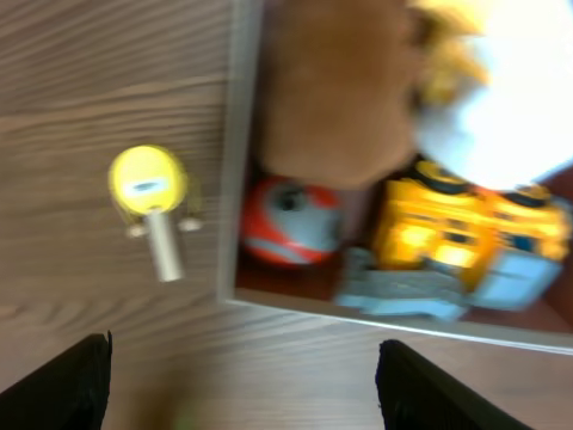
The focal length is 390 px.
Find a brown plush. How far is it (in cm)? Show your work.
Position in the image: (342, 59)
Opposite edges: (262, 94), (410, 94)
Apparent size = 410 - 262 = 148 px
Actual size ≈ 6.4 cm
Depth = focal length * actual size / apparent size = 390 * 6.4 / 148 = 16.9 cm
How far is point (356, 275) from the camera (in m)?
0.202
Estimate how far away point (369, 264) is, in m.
0.208
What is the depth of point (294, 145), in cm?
18.1
